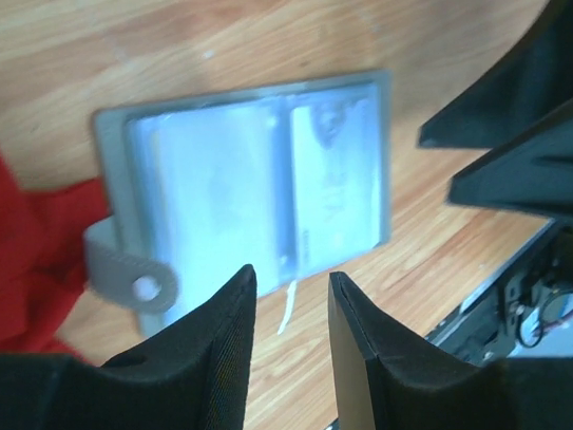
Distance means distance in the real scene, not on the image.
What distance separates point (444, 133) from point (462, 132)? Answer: Around 10 mm
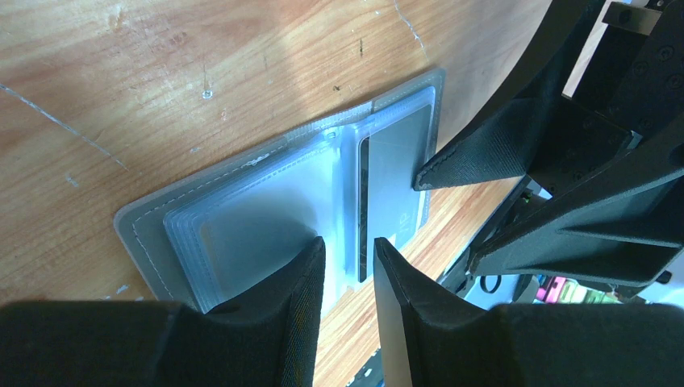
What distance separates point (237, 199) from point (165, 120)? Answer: Around 30 mm
